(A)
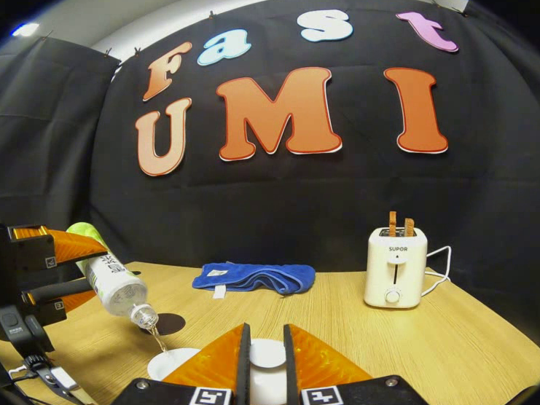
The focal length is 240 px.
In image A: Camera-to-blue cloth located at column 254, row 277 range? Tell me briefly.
55.0 cm.
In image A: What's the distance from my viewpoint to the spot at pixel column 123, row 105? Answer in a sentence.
It's 88.3 cm away.
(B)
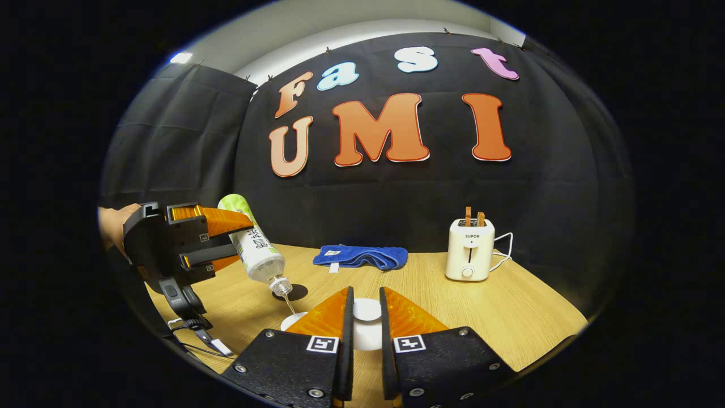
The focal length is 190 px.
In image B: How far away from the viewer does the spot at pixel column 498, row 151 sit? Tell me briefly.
About 42.9 cm from the camera.
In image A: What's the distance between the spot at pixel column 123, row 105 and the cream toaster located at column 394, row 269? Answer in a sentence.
The distance is about 127.8 cm.
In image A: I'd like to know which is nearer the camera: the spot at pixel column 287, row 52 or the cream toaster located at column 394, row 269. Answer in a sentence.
The cream toaster located at column 394, row 269 is closer.
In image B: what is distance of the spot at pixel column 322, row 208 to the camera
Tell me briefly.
Around 73.2 cm.
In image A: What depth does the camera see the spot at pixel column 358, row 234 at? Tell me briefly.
Around 57.6 cm.
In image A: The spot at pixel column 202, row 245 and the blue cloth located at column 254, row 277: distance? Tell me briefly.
Roughly 26.2 cm.
